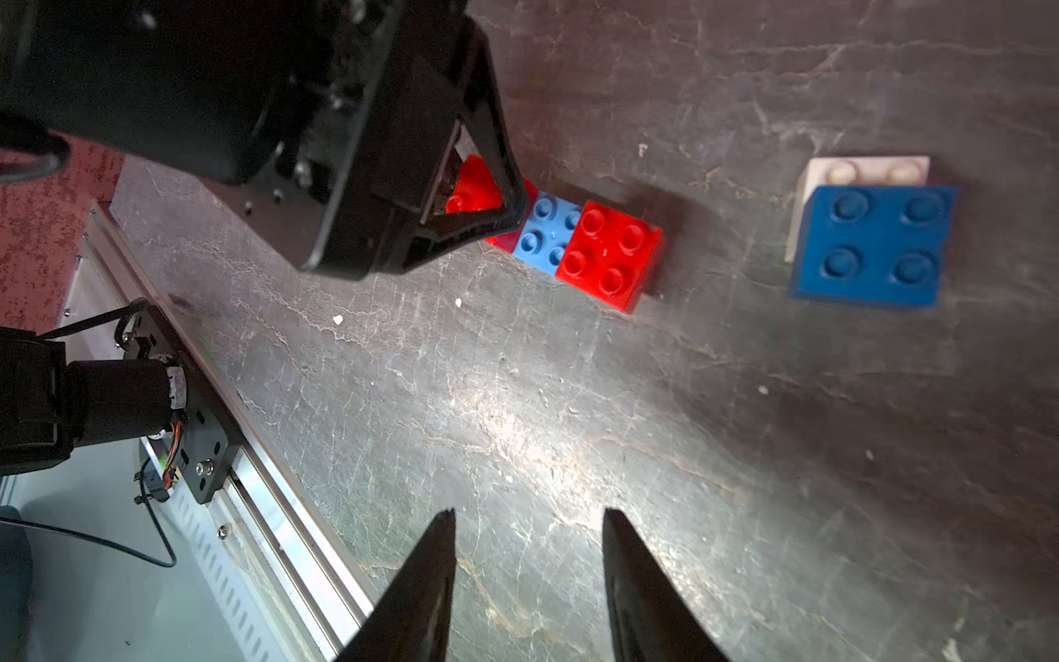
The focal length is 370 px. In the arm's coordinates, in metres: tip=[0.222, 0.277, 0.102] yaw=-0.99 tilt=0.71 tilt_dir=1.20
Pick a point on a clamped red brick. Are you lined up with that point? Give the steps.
Clamped red brick: at (615, 246)
Where the gripper would land if it went straight down: (611, 457)
Error right in the picture ≈ 0.012 m
Error up in the picture ≈ 0.083 m
Picture right, in the arm's axes = (cos(yaw), sin(yaw)) = (cos(-0.99), sin(-0.99)) = (0.549, -0.836)
Picture up, in the arm's axes = (-sin(yaw), cos(yaw)) = (0.836, 0.549)
Move = error right × picture right + error up × picture up = 0.012 × (0.549, -0.836) + 0.083 × (0.836, 0.549) = (0.076, 0.036) m
New position = tip + move = (0.222, 0.277) + (0.076, 0.036) = (0.298, 0.313) m
Distance to move = √(0.076² + 0.036²) = 0.084 m
Lined up (within 0.02 m)? 0.084 ≥ 0.02, so no
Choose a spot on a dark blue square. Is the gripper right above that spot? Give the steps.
Dark blue square: at (873, 235)
Where the gripper would land if it went straight down: (611, 457)
Error right in the picture ≈ 0.088 m
Error up in the picture ≈ 0.076 m
Picture right, in the arm's axes = (cos(yaw), sin(yaw)) = (cos(-0.99), sin(-0.99)) = (0.549, -0.836)
Picture up, in the arm's axes = (-sin(yaw), cos(yaw)) = (0.836, 0.549)
Move = error right × picture right + error up × picture up = 0.088 × (0.549, -0.836) + 0.076 × (0.836, 0.549) = (0.112, -0.032) m
New position = tip + move = (0.222, 0.277) + (0.112, -0.032) = (0.334, 0.245) m
Distance to move = √(0.112² + (-0.032)²) = 0.116 m
Lined up (within 0.02 m)? 0.116 ≥ 0.02, so no
